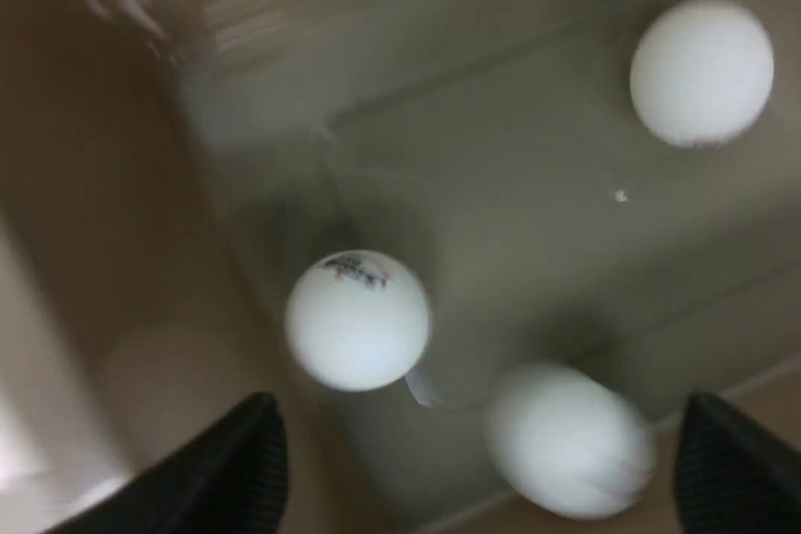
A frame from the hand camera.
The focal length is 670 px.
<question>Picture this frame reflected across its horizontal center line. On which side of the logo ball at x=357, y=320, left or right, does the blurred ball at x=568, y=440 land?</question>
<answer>right</answer>
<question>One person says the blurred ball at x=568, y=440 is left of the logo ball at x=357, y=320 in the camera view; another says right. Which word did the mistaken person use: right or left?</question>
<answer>left</answer>
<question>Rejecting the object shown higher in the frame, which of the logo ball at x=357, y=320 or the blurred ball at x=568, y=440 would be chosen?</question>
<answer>the blurred ball</answer>
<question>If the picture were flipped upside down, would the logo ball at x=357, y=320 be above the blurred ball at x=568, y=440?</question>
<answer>no</answer>
